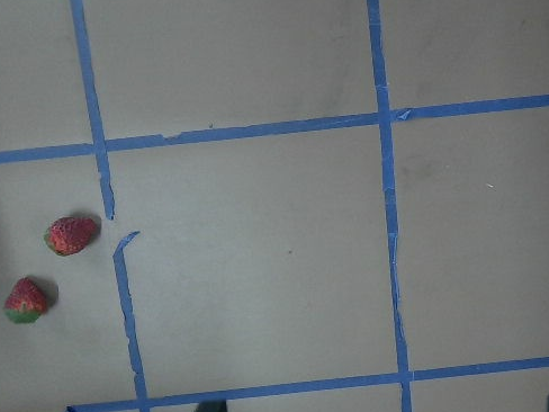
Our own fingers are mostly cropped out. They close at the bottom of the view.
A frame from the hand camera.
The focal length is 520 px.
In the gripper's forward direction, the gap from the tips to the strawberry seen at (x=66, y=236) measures 11 inches.
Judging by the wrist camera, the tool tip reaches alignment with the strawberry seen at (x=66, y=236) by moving up.
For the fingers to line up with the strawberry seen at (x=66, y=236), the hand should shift 10 inches left.
